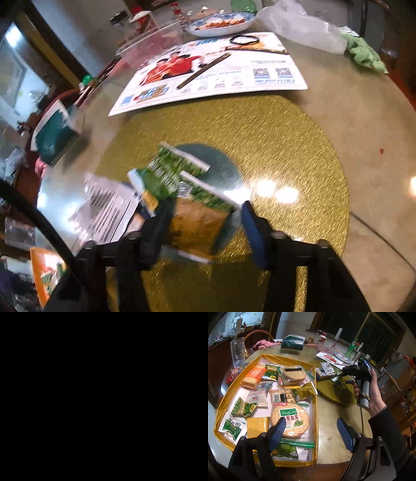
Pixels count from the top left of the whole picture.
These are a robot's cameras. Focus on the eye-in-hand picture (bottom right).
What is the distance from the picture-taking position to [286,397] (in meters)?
0.20

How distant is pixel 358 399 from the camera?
0.21 meters

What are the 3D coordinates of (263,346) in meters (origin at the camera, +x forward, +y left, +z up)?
(0.409, 0.340, 0.367)

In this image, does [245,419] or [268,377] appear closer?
[245,419]

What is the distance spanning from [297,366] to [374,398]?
27.3cm

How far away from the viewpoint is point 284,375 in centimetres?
21.7

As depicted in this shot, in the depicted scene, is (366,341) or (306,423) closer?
(306,423)

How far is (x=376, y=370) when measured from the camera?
1.31 meters

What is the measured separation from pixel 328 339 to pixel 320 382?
4.934 feet

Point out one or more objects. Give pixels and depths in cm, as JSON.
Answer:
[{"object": "XiangCong cracker pack", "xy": [290, 416], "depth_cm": 14.6}]

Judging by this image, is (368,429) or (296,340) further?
(296,340)

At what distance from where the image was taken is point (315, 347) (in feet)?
2.10

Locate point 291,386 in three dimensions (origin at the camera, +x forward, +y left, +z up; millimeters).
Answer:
(230, 59, 34)

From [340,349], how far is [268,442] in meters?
1.78

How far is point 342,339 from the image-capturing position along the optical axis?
1.23m

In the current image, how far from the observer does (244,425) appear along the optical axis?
0.399 feet

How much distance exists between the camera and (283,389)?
209 mm

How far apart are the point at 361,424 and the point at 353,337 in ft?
5.57
